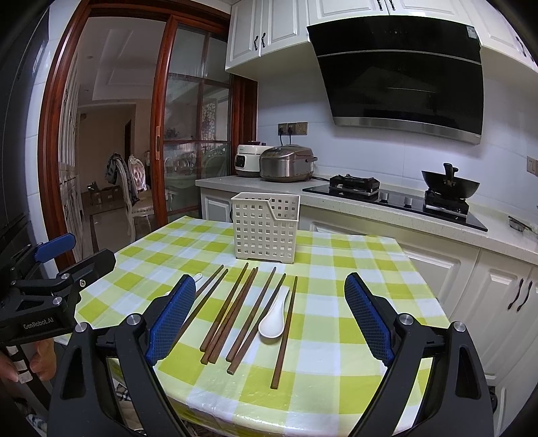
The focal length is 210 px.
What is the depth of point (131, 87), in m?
3.147
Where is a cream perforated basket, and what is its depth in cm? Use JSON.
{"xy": [266, 220], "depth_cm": 45.2}
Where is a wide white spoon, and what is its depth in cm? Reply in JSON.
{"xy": [271, 325], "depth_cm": 27.6}
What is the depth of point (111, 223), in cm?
290.2
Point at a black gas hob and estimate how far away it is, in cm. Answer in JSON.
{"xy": [367, 192], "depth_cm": 85.8}
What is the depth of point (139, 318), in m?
0.069
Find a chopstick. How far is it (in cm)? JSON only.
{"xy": [243, 331], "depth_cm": 27.5}
